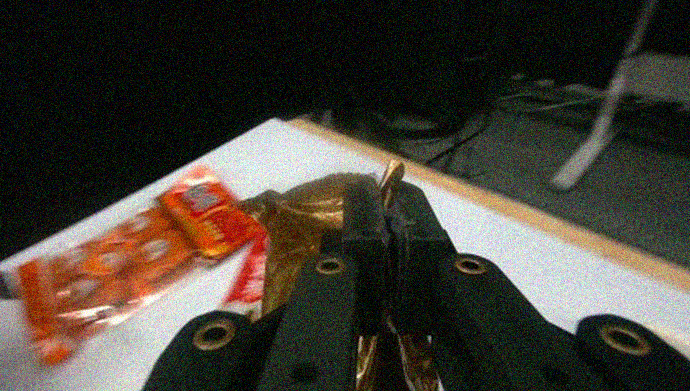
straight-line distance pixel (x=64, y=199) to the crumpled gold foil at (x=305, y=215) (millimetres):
1222
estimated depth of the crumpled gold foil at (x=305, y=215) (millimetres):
104
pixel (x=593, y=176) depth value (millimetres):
1374
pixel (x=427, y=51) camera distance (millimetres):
1420
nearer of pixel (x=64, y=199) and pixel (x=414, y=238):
pixel (x=414, y=238)
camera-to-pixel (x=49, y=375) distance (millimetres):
336
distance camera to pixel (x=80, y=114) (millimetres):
985
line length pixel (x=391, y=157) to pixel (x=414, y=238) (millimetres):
506
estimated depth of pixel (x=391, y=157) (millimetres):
573
